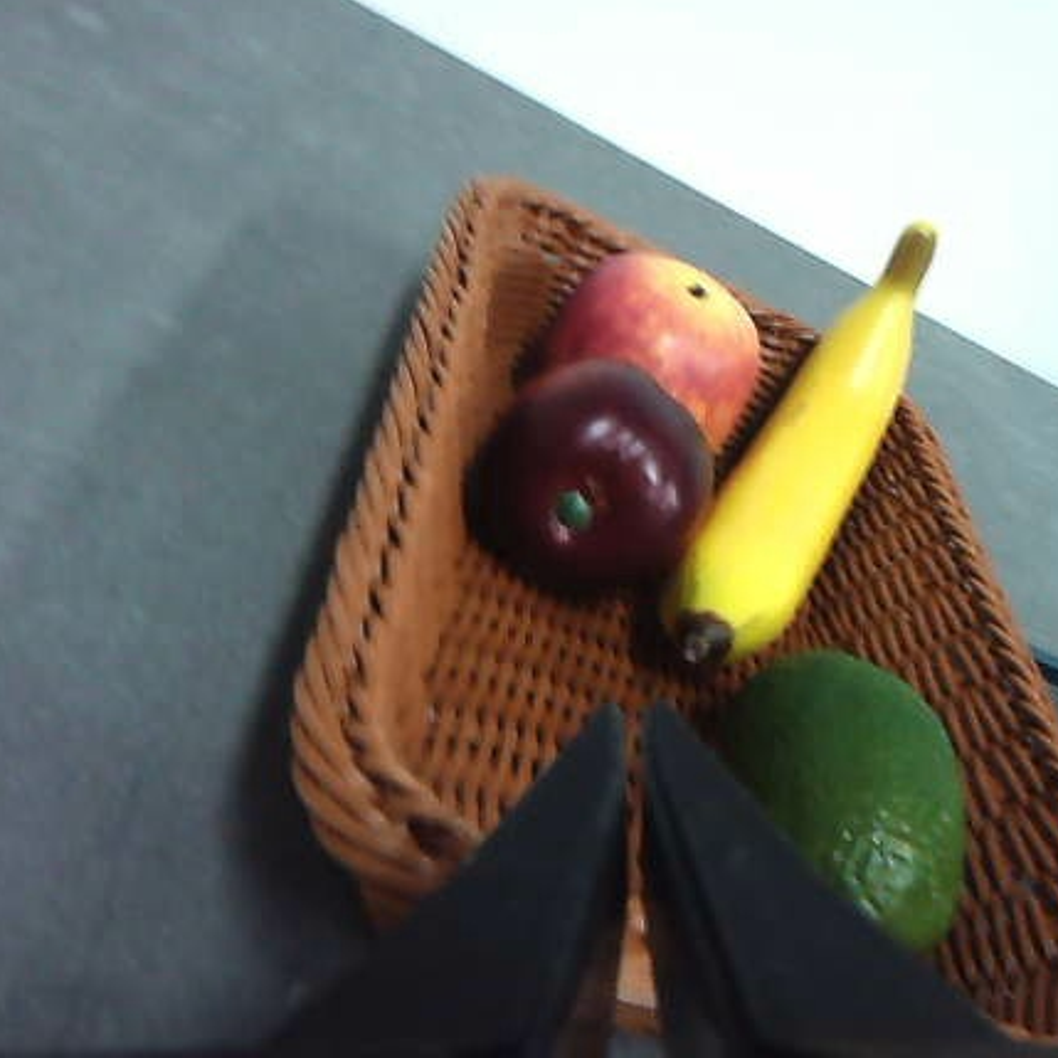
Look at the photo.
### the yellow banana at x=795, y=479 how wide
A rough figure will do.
4 cm

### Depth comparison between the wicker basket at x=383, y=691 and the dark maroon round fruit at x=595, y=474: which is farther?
the dark maroon round fruit

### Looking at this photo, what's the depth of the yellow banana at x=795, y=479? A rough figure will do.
35 cm

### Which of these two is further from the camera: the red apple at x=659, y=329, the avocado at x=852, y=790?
the red apple

